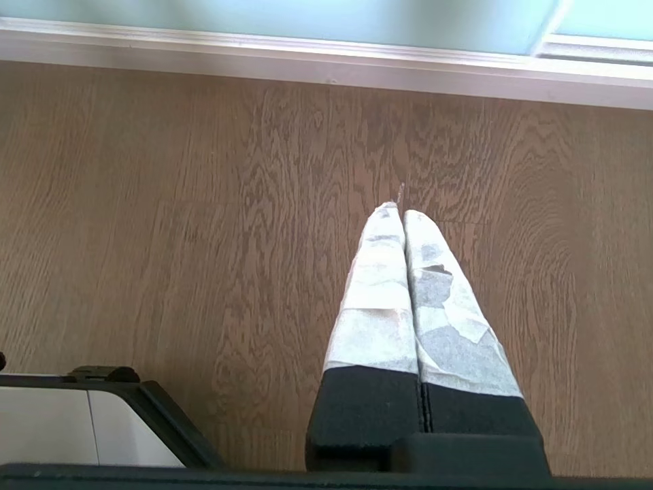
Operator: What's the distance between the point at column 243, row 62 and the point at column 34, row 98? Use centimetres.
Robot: 35.6 centimetres
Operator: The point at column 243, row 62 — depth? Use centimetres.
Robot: 71.0 centimetres
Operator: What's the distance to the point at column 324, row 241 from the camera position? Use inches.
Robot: 26.4 inches
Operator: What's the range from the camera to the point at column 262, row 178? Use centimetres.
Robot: 70.0 centimetres
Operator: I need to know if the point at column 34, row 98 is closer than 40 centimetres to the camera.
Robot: no
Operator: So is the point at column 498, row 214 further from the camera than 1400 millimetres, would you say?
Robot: no
